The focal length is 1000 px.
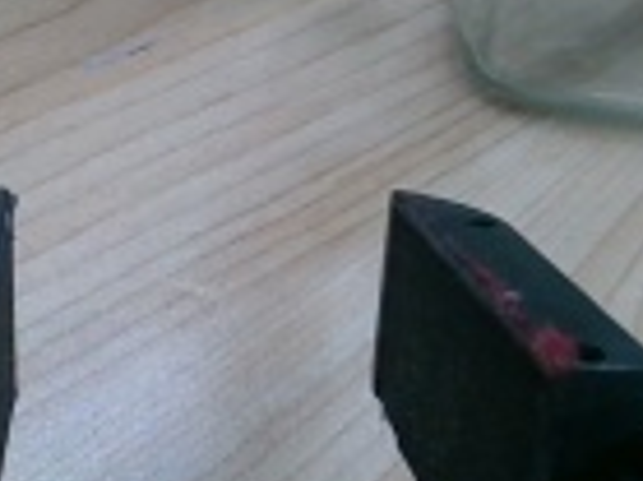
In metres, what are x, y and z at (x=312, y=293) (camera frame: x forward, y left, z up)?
(0.169, 0.002, -0.009)

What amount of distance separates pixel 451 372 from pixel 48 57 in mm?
132

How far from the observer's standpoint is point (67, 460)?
13.9cm

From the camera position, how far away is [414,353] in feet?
0.333

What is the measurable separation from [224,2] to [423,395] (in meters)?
0.141

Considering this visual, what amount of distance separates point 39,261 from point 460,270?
0.302ft

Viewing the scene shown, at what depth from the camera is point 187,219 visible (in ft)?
0.573

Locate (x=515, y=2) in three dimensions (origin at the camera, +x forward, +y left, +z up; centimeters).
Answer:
(19.9, -3.5, 4.5)

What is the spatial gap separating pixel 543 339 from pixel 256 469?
0.244ft

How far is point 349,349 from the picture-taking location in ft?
0.535

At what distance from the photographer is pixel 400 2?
0.754 ft

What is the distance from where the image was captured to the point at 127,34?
20.6cm

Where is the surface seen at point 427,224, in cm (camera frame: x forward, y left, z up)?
(10.0, -0.9, 0.2)

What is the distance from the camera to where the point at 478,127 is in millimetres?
206

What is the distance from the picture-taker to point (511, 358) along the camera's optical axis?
82 mm

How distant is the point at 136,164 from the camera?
0.596ft

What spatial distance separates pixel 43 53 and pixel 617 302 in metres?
0.116
